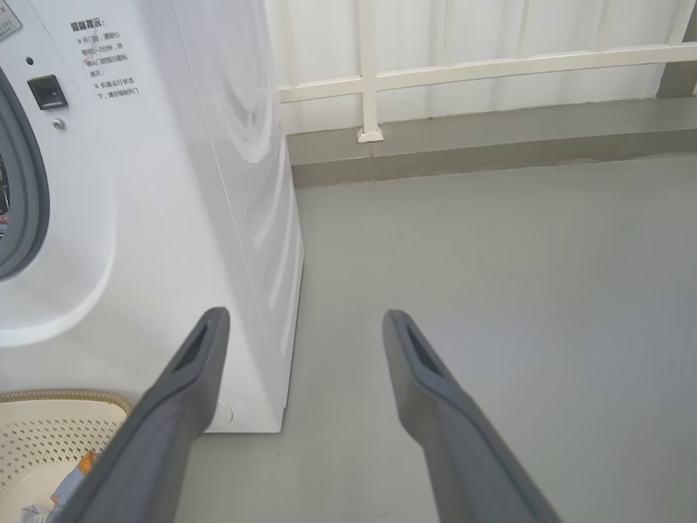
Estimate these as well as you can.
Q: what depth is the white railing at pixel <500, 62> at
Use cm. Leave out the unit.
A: 99.1
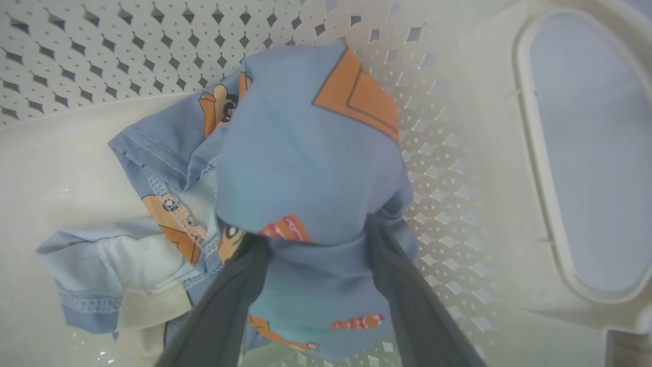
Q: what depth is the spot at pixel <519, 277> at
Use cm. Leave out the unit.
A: 10.4
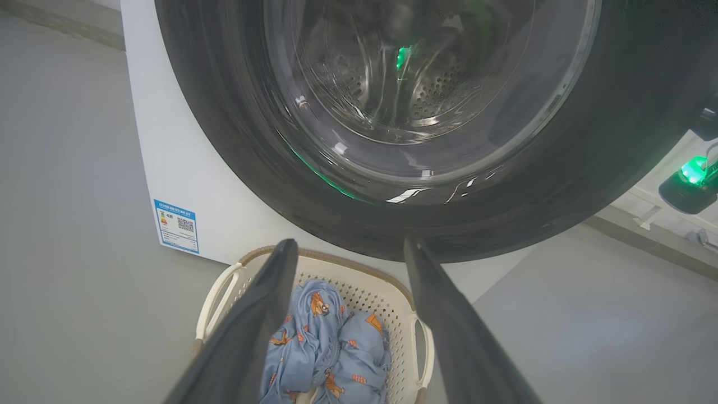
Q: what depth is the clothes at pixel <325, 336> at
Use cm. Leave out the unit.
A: 37.2
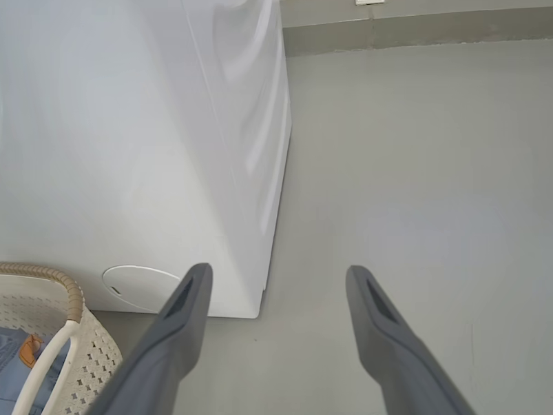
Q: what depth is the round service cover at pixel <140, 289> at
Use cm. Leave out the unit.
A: 35.2
